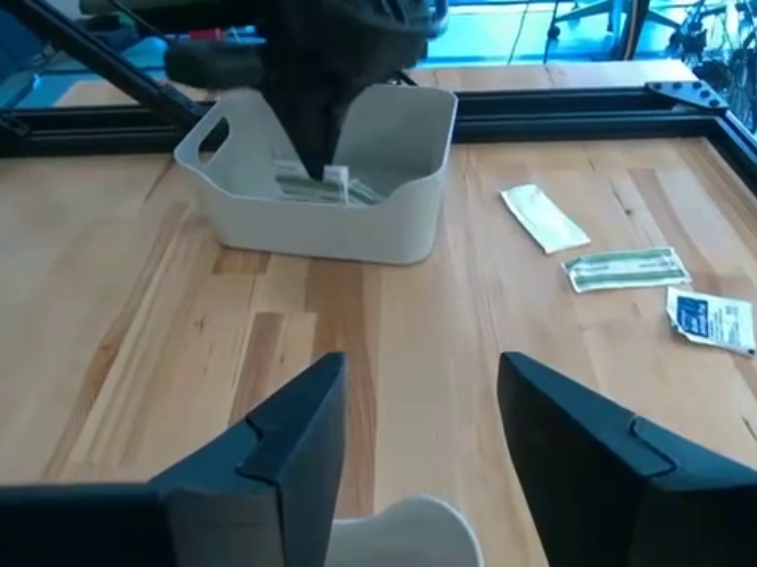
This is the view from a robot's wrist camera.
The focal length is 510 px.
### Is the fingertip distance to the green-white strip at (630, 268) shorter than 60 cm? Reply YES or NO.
YES

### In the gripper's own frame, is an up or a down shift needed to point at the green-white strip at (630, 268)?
down

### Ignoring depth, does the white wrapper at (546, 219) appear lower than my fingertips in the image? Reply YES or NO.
NO

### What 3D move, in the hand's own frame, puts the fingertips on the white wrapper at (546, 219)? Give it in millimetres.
right: 125 mm, down: 41 mm and forward: 319 mm

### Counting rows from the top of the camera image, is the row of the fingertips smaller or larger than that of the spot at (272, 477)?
smaller

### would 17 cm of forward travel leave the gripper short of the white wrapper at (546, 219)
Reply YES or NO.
YES

